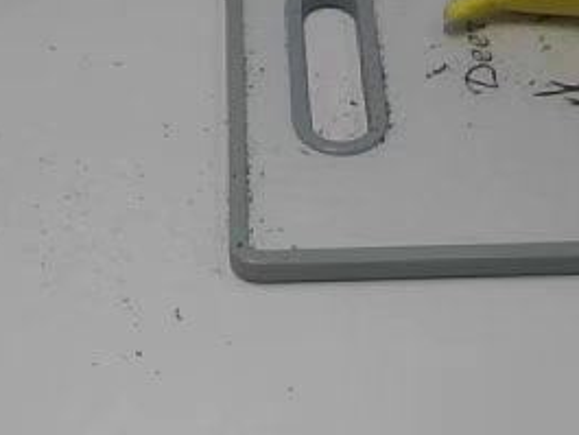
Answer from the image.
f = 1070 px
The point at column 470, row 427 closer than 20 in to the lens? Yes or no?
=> Yes
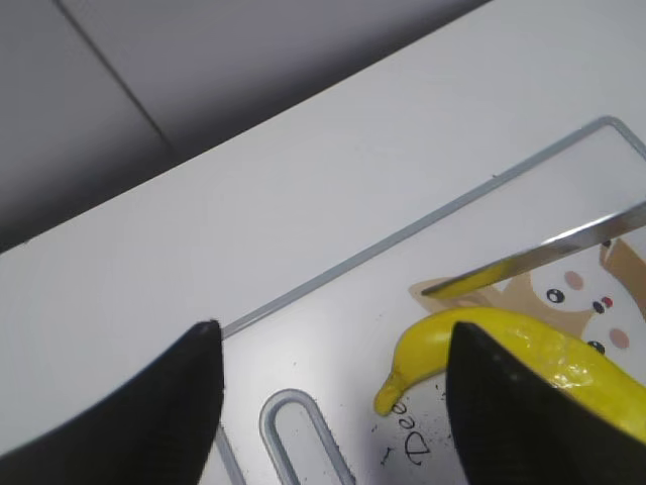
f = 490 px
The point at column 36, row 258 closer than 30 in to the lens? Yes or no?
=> Yes
